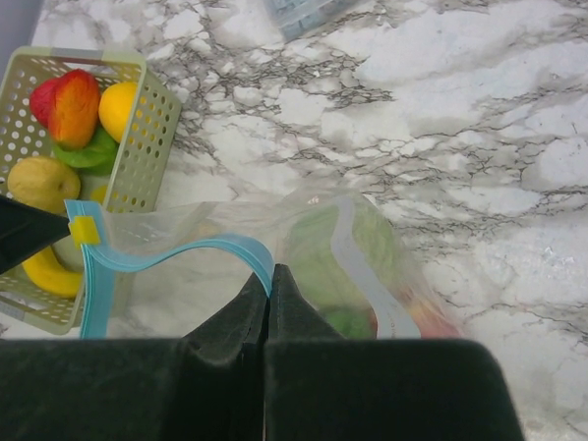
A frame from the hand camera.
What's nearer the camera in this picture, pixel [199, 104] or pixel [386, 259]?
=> Pixel [386, 259].
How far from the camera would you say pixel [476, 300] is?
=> Around 34.2 cm.
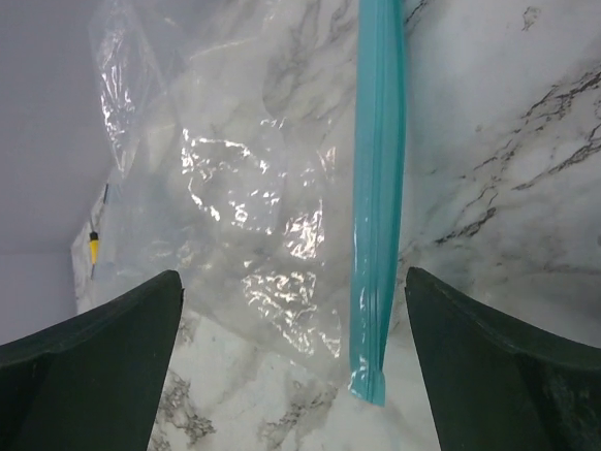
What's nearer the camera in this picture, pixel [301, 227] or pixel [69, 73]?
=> Pixel [301, 227].
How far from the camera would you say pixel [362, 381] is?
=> Around 16.4 cm.
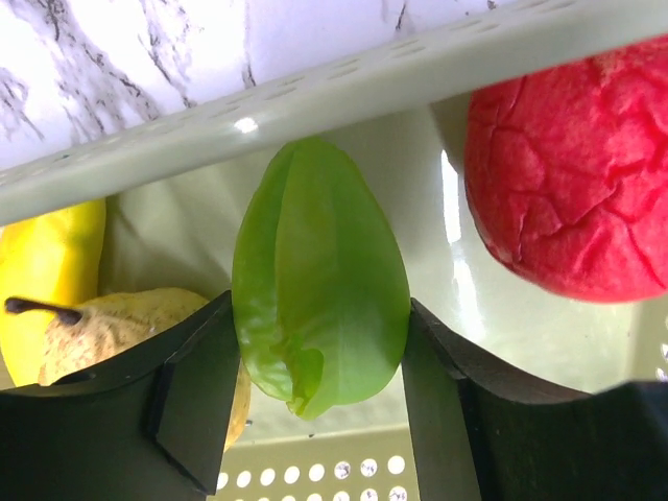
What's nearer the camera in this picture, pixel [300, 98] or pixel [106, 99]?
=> Pixel [300, 98].
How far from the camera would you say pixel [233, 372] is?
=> Around 13.0 cm.
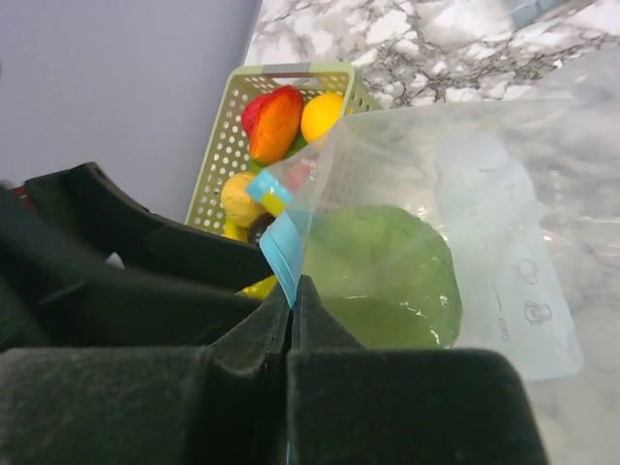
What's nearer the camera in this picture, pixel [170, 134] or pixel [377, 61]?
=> Pixel [377, 61].
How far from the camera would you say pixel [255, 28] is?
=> Around 62.0 cm.
